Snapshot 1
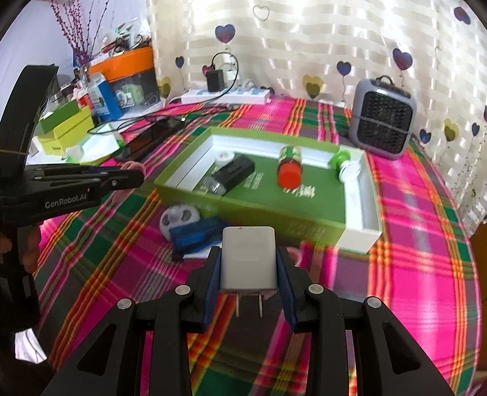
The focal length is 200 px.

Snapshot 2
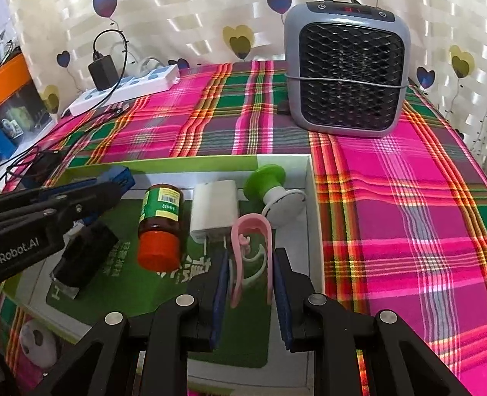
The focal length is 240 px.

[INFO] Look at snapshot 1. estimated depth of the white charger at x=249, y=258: 106 mm
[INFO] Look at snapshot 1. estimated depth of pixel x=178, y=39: 453 mm
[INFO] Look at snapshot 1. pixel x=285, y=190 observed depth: 234 mm
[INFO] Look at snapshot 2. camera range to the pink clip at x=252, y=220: 126 mm
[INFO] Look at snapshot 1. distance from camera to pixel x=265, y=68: 483 mm
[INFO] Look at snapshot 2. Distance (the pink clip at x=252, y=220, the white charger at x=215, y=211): 36 mm
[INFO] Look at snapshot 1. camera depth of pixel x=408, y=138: 238 mm
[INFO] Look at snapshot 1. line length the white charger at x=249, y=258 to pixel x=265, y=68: 561 mm
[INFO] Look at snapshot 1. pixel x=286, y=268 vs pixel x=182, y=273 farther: pixel x=182, y=273
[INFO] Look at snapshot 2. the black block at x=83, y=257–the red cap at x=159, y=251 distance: 72 mm
